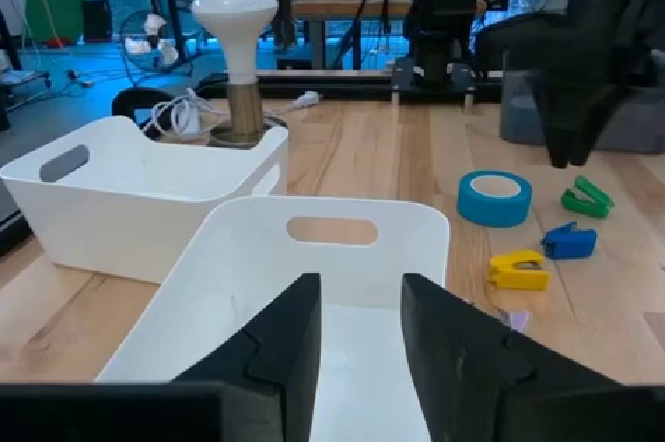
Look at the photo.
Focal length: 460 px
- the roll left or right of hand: Right
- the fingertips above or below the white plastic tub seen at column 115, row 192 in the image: Below
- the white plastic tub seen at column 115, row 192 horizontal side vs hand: Left
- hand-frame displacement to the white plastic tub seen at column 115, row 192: 14.5 cm left, 3.2 cm down, 18.3 cm forward
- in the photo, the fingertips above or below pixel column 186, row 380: Above
